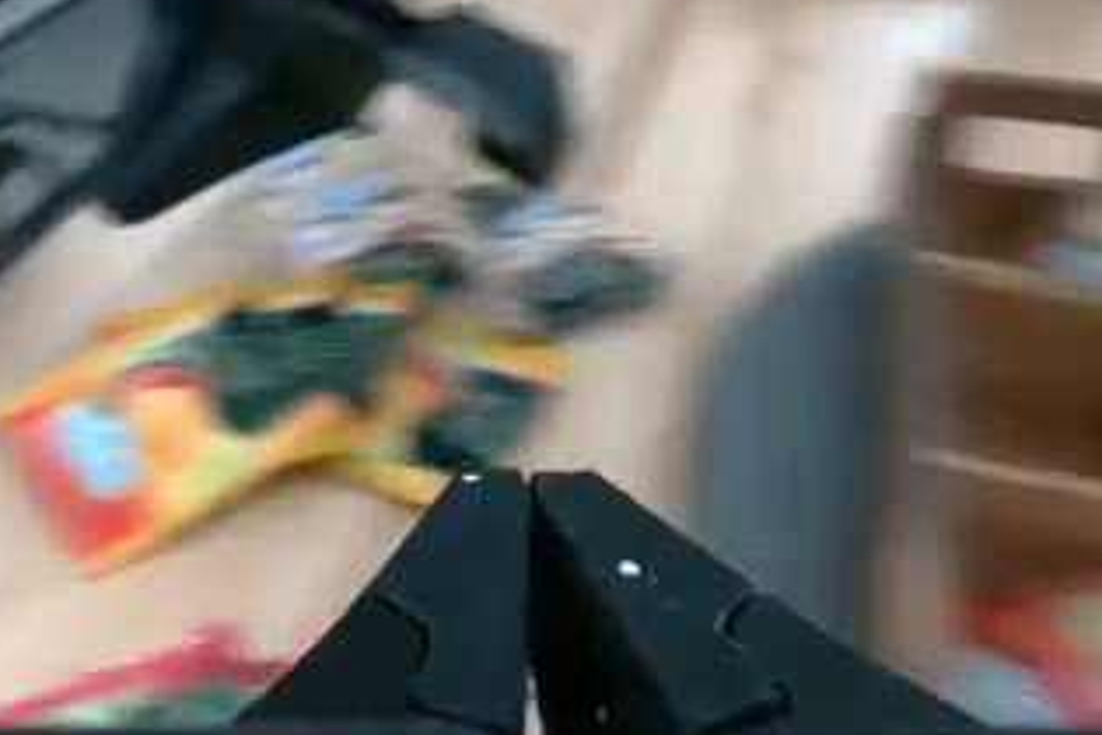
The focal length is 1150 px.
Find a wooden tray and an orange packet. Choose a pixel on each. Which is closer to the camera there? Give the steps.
Wooden tray: pixel (1093, 449), depth ≈ 27.7 cm
Orange packet: pixel (215, 397), depth ≈ 30.6 cm
Comparison: 27.7 < 30.6
Answer: wooden tray
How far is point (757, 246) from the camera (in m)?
0.38
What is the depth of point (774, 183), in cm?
41.4
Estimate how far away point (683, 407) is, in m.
0.32
